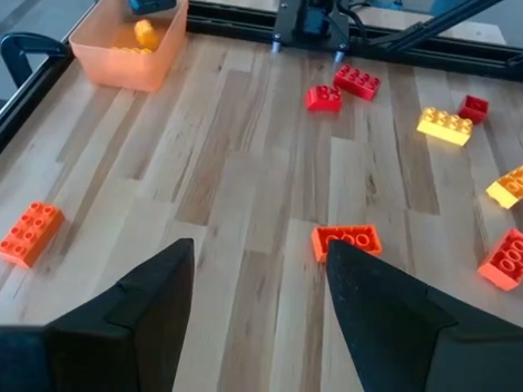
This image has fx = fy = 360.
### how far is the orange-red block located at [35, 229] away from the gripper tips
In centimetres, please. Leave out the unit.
33.2

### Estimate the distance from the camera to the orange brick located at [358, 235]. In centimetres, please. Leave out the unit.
37.6

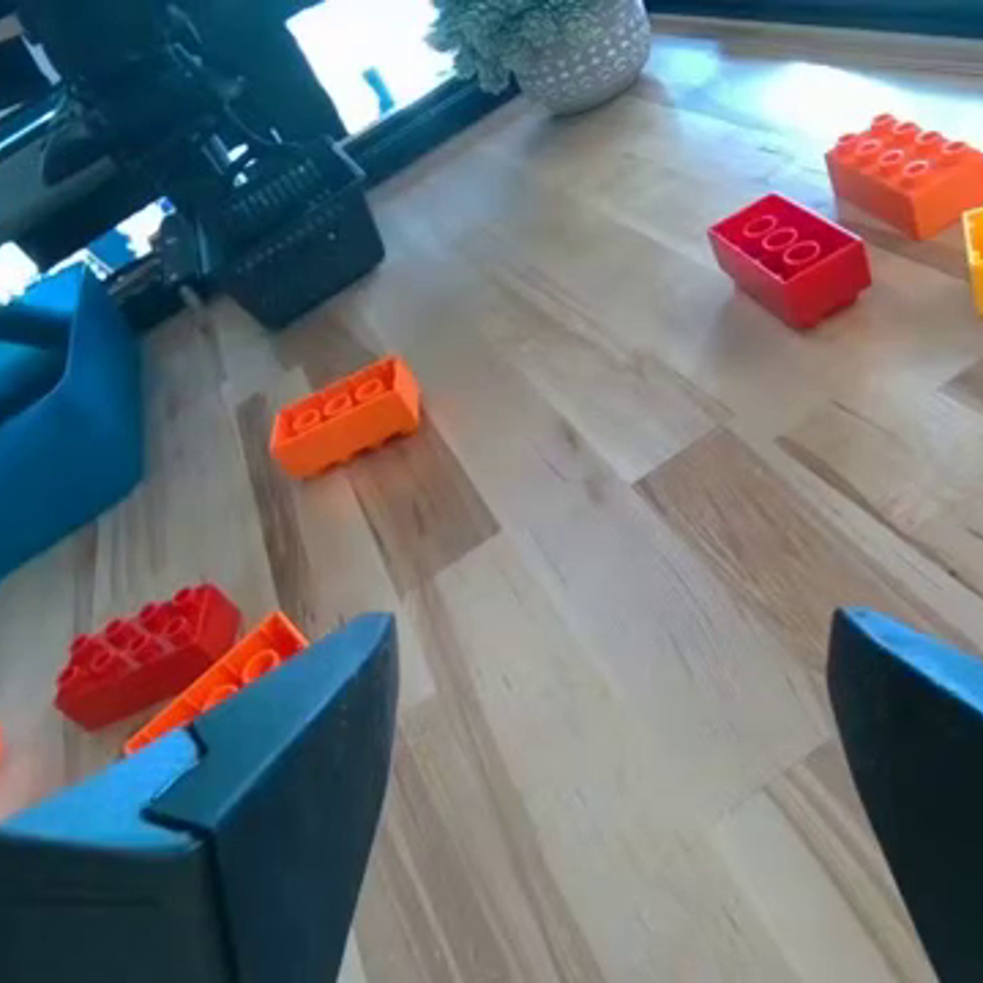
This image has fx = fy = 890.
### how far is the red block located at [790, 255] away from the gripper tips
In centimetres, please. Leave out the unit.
25.2

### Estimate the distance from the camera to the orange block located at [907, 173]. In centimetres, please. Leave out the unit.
33.1

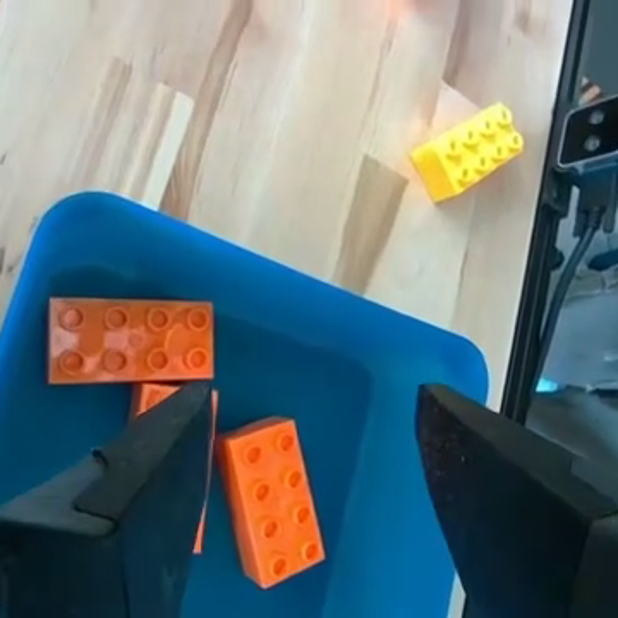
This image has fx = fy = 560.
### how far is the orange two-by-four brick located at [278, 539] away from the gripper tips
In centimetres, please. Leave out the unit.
14.5

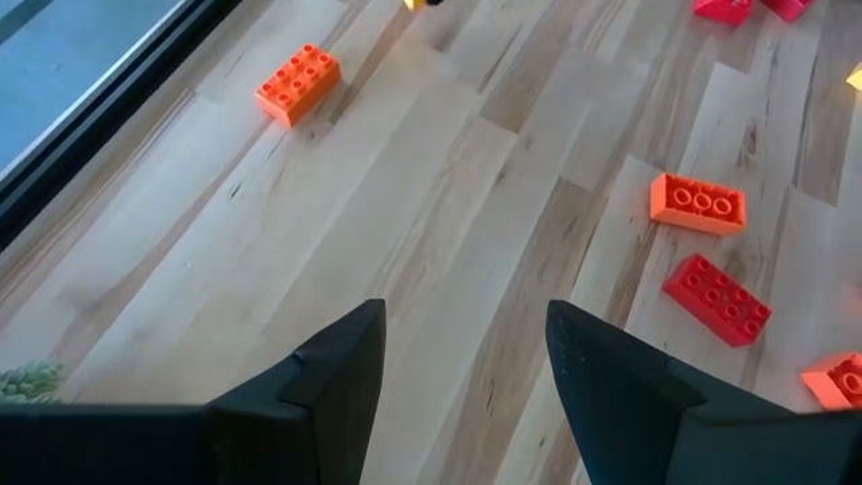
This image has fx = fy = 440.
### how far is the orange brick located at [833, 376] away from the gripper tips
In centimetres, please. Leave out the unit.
32.1

